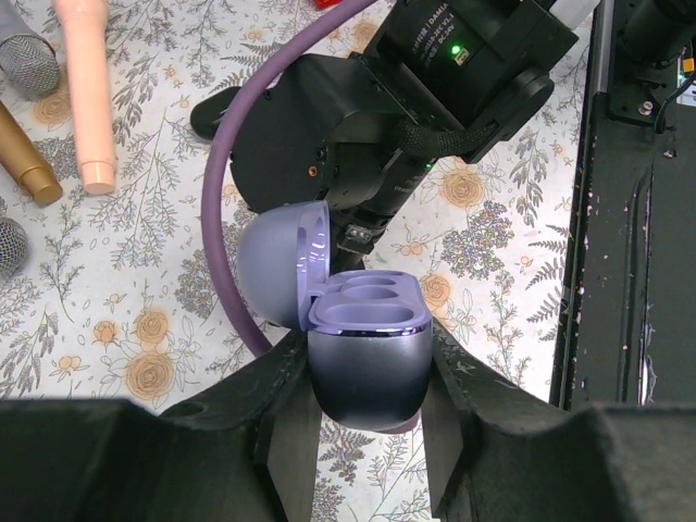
Q1. Using depth, how far is the surface at (1,153) from the surface at (327,89)?
A1. About 15.3 in

Q2. the surface at (21,385) vs the surface at (327,89), which is further away
A2. The surface at (21,385)

Q3. The surface at (305,333) closer than the surface at (340,472)?
A3. Yes

Q4. How far is the surface at (395,464) from where the picture was taken?
A4. About 14.8 in

Q5. I want to know how far the surface at (694,257) is from the camera.
A5. About 16.5 in

